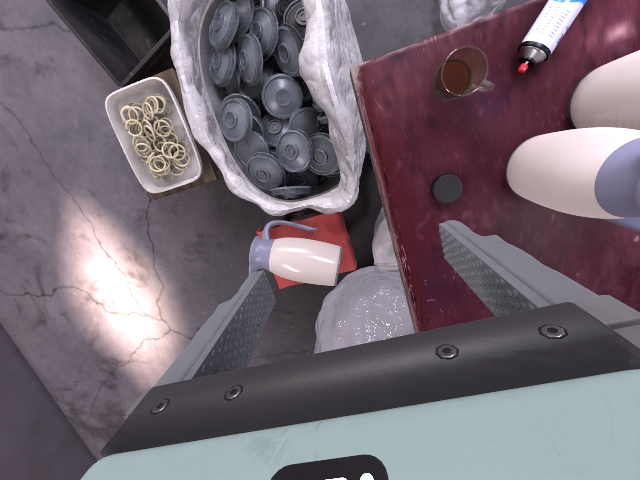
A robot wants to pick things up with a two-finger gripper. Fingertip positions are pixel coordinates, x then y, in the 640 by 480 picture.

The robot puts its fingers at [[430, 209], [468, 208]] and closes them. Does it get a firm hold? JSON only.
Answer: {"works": false, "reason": "misses"}

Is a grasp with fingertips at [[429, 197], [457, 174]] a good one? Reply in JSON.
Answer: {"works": true}

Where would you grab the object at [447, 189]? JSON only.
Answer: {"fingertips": [[435, 204], [453, 169]]}

